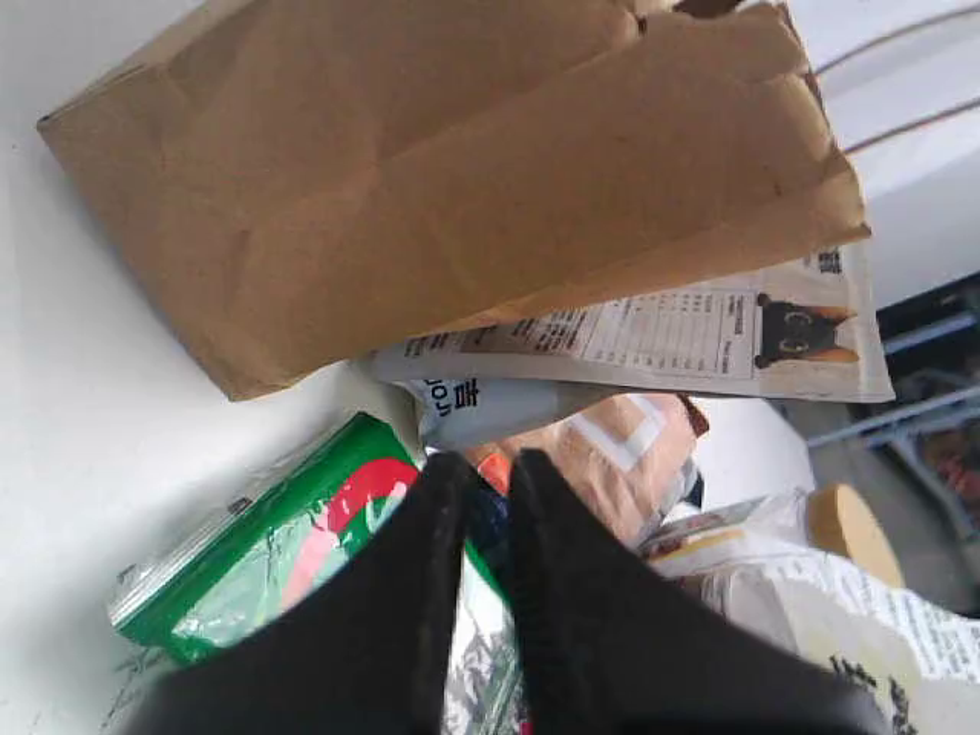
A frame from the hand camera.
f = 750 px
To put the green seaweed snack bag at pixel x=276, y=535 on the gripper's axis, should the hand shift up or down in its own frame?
Down

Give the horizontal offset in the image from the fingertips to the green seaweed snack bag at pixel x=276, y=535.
Left by 8.2 centimeters

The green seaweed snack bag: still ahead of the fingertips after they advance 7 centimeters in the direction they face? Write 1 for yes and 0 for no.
1

